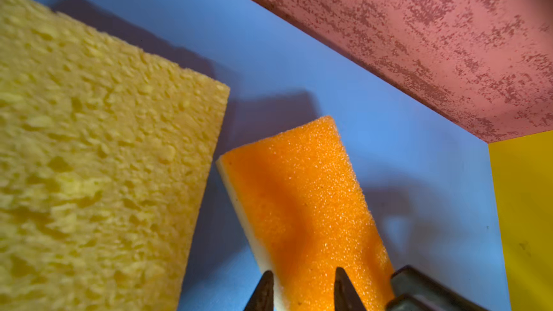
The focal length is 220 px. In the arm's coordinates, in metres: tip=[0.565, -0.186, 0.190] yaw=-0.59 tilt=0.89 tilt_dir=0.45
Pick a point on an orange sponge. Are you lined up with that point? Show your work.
Orange sponge: at (294, 191)
Spot straight below the gripper: (297, 276)
Gap right in the image ≈ -0.002 m
Gap up in the image ≈ 0.036 m
Image right, in the arm's axes = (cos(yaw), sin(yaw)) = (cos(-0.59), sin(-0.59)) = (0.831, -0.556)
Image up, in the arm's axes = (-sin(yaw), cos(yaw)) = (0.556, 0.831)
Move = gap right · image right + gap up · image up = -0.002 · (0.831, -0.556) + 0.036 · (0.556, 0.831) = (0.018, 0.031) m
New position = tip + move = (0.565, -0.186) + (0.018, 0.031) = (0.583, -0.155) m
Distance to move = √(0.018² + 0.031²) = 0.036 m
Lined up (within 0.02 m)? 0.036 ≥ 0.02, so no
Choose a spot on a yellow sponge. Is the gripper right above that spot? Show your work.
Yellow sponge: at (111, 119)
Spot straight below the gripper: (297, 276)
Gap right in the image ≈ -0.077 m
Gap up in the image ≈ 0.056 m
Image right, in the arm's axes = (cos(yaw), sin(yaw)) = (cos(-0.59), sin(-0.59)) = (0.831, -0.556)
Image up, in the arm's axes = (-sin(yaw), cos(yaw)) = (0.556, 0.831)
Move = gap right · image right + gap up · image up = -0.077 · (0.831, -0.556) + 0.056 · (0.556, 0.831) = (-0.033, 0.089) m
New position = tip + move = (0.565, -0.186) + (-0.033, 0.089) = (0.532, -0.097) m
Distance to move = √((-0.033)² + 0.089²) = 0.095 m
Lined up (within 0.02 m)? 0.095 ≥ 0.02, so no
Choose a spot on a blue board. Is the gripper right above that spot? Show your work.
Blue board: at (420, 162)
Spot straight below the gripper: (297, 276)
Gap right in the image ≈ 0.146 m
Gap up in the image ≈ 0.073 m
Image right, in the arm's axes = (cos(yaw), sin(yaw)) = (cos(-0.59), sin(-0.59)) = (0.831, -0.556)
Image up, in the arm's axes = (-sin(yaw), cos(yaw)) = (0.556, 0.831)
Move = gap right · image right + gap up · image up = 0.146 · (0.831, -0.556) + 0.073 · (0.556, 0.831) = (0.162, -0.021) m
New position = tip + move = (0.565, -0.186) + (0.162, -0.021) = (0.727, -0.207) m
Distance to move = √(0.162² + (-0.021)²) = 0.163 m
Lined up (within 0.02 m)? 0.163 ≥ 0.02, so no
